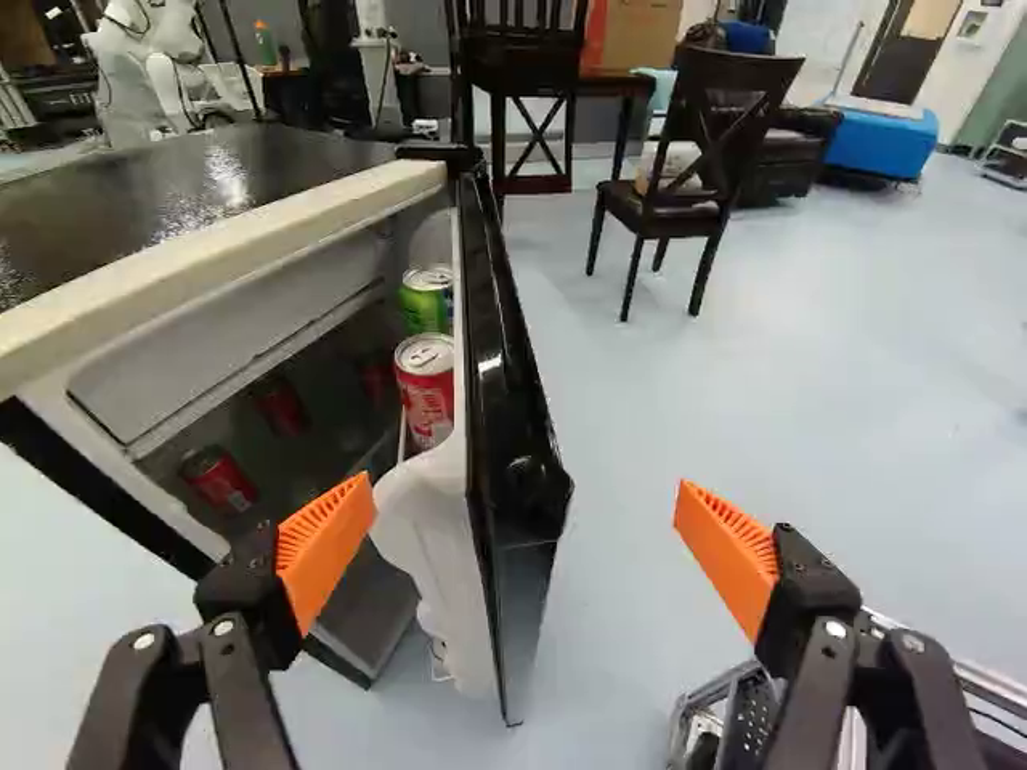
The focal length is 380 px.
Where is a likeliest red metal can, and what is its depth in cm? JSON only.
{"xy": [212, 472], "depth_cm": 48.5}
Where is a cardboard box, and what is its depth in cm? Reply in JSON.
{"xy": [629, 32], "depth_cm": 201.6}
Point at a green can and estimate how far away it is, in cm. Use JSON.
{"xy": [426, 292], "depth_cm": 44.6}
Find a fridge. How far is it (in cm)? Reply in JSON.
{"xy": [230, 328], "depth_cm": 36.0}
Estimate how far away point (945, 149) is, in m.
4.167
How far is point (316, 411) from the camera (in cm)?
68.3
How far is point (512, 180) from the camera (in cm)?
200.0
